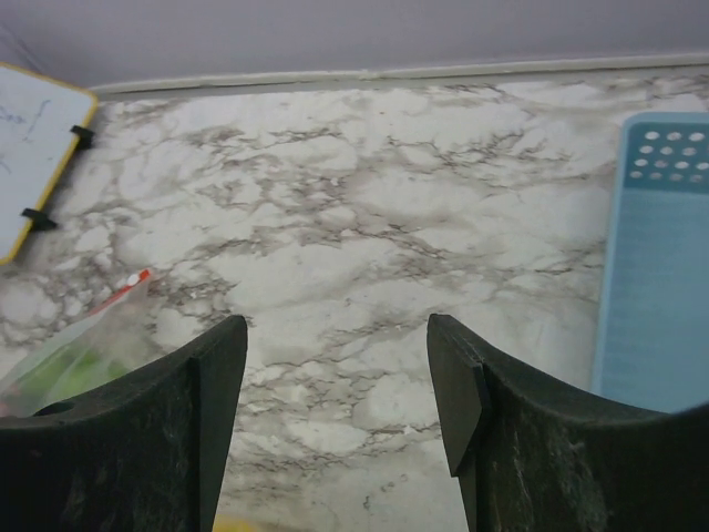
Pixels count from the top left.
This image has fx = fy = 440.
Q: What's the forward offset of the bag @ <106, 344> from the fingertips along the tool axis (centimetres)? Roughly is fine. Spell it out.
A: Fifteen centimetres.
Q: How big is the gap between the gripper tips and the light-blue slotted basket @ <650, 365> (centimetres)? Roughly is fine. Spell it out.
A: Thirty-one centimetres.
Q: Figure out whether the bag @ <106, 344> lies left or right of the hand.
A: Left.
